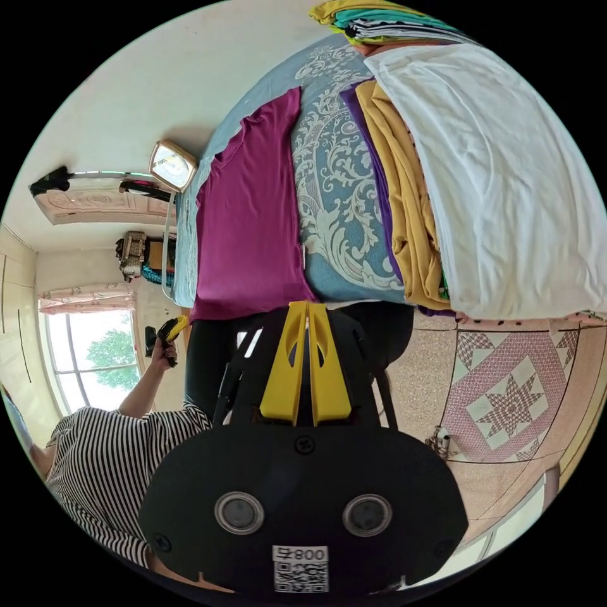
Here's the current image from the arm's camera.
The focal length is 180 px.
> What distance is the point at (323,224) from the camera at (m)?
That's 0.279 meters.
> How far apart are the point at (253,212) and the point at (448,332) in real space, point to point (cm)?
I'd say 91.3 centimeters.
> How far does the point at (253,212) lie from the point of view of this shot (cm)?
Its depth is about 43.0 centimeters.
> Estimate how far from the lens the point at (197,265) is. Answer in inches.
Roughly 30.9 inches from the viewpoint.
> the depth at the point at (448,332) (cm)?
The camera is 65.4 centimeters from the point at (448,332).
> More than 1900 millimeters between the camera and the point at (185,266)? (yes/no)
No
